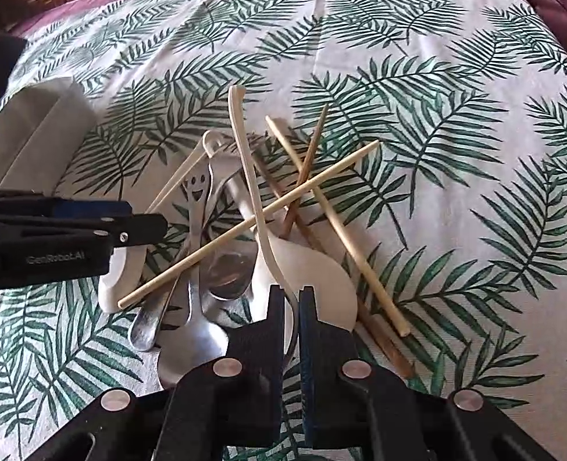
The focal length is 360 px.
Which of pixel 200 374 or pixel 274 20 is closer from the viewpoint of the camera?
pixel 200 374

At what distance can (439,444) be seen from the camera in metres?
0.066

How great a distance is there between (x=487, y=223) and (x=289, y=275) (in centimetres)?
12.6

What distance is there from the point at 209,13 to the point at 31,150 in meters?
0.316

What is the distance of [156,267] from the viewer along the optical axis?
0.219m

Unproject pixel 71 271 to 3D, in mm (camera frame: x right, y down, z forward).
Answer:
(-84, 17, 125)

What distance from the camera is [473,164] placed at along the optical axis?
0.724 ft

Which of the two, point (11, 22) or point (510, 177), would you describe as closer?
point (510, 177)

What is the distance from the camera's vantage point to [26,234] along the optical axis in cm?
11.5

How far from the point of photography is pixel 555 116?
9.21 inches

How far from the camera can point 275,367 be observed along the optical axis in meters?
0.086

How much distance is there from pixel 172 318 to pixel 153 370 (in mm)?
33

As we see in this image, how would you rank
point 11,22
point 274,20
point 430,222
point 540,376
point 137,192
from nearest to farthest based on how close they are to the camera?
point 540,376, point 430,222, point 137,192, point 274,20, point 11,22

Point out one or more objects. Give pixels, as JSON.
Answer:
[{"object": "long white fork", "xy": [250, 178]}]

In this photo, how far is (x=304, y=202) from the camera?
0.227 metres

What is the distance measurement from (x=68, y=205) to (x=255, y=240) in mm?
124

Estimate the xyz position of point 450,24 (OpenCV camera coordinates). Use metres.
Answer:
(0.191, -0.232, 0.326)

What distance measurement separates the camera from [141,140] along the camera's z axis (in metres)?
0.289
